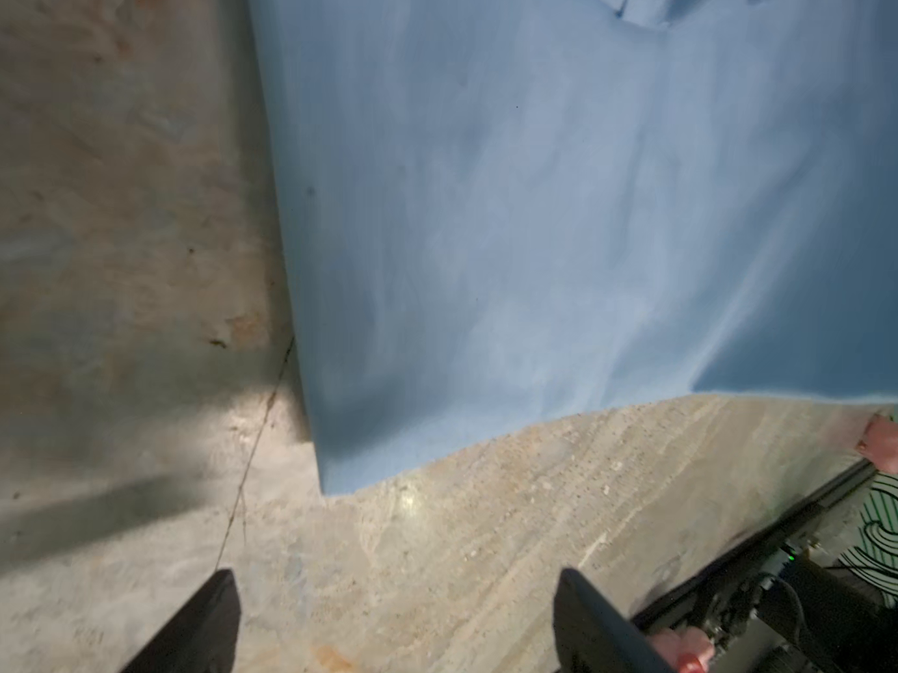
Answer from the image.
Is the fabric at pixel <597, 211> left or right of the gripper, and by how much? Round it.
right by 6 cm
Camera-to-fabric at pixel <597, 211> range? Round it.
approximately 12 cm
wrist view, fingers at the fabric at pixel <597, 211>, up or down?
up
